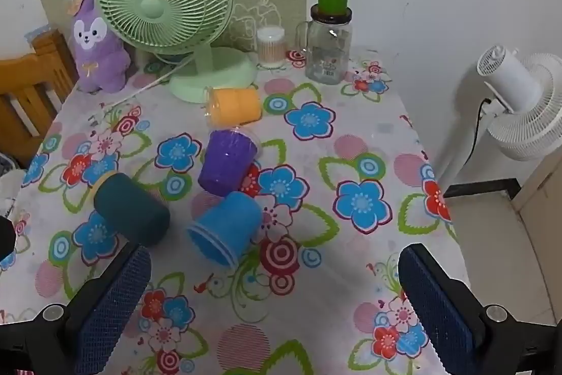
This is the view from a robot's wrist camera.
Suppose a radar at the camera lens pinged once. Would the echo off the purple plush rabbit arrive before the echo off the blue cup located at (224, 232)? -> no
Does nudging the purple plush rabbit on its left side, as the camera sees it, move it farther or closer, relative to the blue cup located at (224, 232)? -> closer
To focus on the blue cup located at (224, 232) instead of the purple plush rabbit, should a photographer set the lens nearer or farther? -> nearer
Turning the photo upside down by spinning it 180 degrees, on which side would the purple plush rabbit appear, left or right? -> right
